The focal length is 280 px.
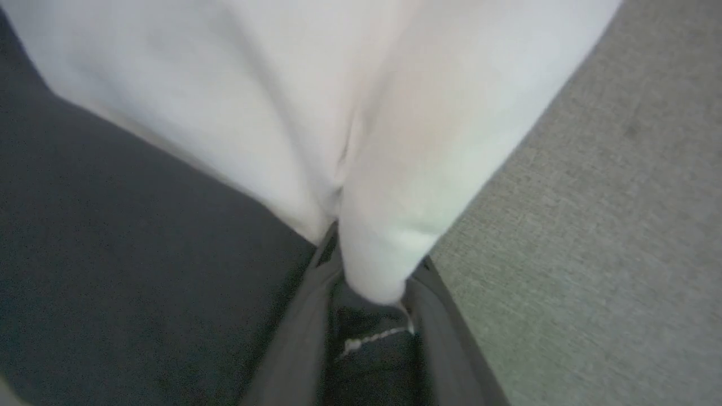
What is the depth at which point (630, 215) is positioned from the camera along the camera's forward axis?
85mm

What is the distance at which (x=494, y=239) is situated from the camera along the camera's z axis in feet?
0.293

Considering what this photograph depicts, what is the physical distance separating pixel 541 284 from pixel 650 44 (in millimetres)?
88

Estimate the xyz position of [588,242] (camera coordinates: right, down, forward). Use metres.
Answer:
(0.072, 0.013, 0.086)

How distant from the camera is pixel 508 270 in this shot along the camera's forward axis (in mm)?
89

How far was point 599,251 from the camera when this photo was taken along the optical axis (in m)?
0.085

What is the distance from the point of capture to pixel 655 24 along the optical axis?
0.287ft

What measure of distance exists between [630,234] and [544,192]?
0.098 feet

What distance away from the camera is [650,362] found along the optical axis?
0.276 feet

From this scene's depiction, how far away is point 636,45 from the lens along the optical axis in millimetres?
87

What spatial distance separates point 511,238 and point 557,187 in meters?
0.022

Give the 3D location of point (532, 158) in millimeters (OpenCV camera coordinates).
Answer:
(55, -14, 88)

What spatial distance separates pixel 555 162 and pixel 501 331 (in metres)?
0.057

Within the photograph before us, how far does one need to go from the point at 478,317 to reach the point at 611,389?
0.050 metres

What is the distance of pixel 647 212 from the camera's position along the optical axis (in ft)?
0.276

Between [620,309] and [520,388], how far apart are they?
4.0 centimetres

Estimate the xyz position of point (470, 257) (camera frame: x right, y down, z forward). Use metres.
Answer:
(0.036, 0.018, 0.090)

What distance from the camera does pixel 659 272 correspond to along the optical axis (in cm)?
8.3
